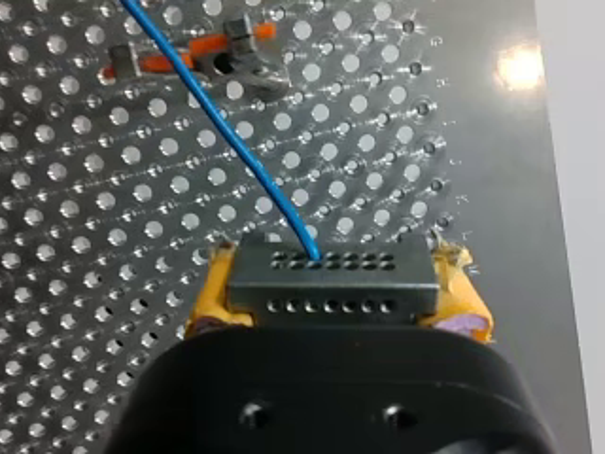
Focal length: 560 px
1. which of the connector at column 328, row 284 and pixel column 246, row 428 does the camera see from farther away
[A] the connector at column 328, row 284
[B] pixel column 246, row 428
A
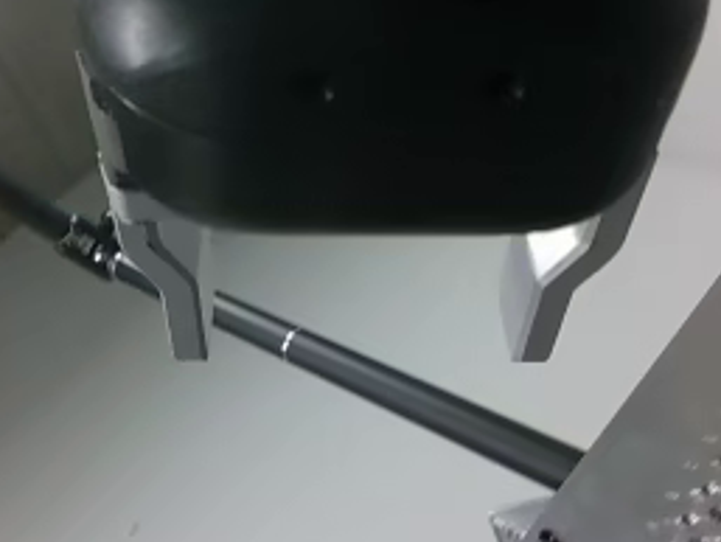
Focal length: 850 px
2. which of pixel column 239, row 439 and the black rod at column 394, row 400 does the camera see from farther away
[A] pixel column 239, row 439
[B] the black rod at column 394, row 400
A
